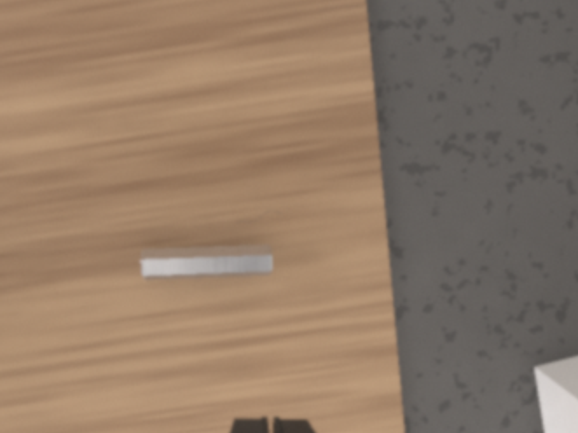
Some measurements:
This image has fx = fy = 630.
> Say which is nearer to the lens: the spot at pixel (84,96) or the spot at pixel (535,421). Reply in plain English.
Between the spot at pixel (535,421) and the spot at pixel (84,96), the nearer to the camera turns out to be the spot at pixel (84,96).
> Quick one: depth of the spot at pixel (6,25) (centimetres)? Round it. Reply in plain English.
Seen from the camera, the spot at pixel (6,25) lies at a depth of 16 centimeters.
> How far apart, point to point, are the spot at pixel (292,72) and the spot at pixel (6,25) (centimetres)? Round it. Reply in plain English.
The vector from the spot at pixel (292,72) to the spot at pixel (6,25) has a length of 7 centimeters.
